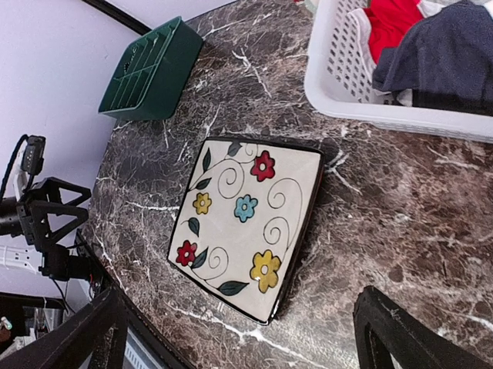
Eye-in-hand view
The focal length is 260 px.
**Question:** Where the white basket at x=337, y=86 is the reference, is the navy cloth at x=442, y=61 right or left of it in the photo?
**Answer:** right

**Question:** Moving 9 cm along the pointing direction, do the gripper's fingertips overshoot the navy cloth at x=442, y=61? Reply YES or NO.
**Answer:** NO

